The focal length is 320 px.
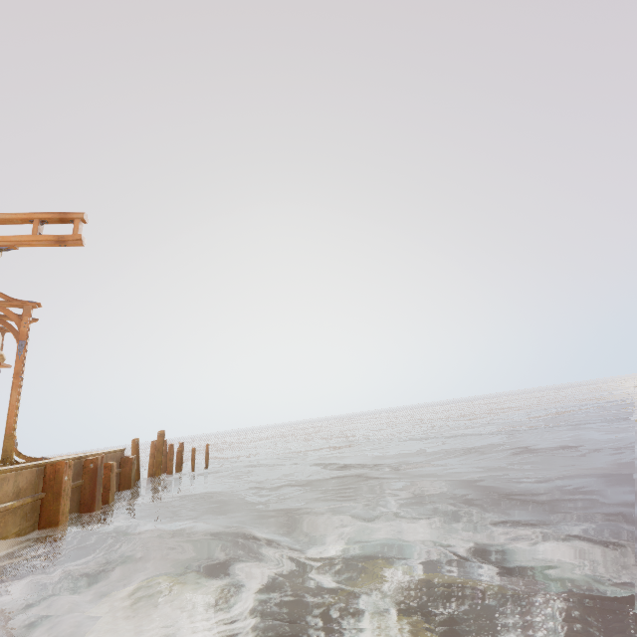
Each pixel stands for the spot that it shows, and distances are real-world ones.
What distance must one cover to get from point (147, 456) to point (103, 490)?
55297 millimetres

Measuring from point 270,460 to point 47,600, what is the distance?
1863cm

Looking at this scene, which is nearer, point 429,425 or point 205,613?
point 205,613

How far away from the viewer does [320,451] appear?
25047mm

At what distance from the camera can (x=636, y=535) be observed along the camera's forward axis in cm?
520

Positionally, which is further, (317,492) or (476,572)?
(317,492)

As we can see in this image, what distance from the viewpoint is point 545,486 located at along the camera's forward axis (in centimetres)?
862

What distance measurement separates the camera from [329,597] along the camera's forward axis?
13.6 ft

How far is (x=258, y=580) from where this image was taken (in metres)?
5.61

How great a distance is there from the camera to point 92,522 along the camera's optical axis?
8602mm

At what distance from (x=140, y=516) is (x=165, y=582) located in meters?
7.13

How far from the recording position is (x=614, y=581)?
397 centimetres

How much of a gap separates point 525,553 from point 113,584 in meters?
7.58

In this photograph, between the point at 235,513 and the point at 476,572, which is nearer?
the point at 476,572

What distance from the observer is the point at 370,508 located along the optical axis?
29.0 ft

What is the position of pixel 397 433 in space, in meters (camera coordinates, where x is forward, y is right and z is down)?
(31.61, 7.85, 11.41)

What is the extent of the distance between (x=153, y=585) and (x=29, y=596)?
2.64 metres

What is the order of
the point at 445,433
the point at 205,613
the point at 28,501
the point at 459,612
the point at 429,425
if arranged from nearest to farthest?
the point at 459,612 → the point at 205,613 → the point at 28,501 → the point at 445,433 → the point at 429,425

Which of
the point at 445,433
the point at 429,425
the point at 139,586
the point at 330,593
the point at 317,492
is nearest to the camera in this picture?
the point at 330,593

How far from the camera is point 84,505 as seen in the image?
8.69 m

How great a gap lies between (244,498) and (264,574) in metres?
7.13

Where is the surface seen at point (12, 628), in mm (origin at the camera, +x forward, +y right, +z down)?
(5156, -4955, 5019)

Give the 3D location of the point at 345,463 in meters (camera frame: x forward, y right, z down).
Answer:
(17.34, 1.49, 7.89)
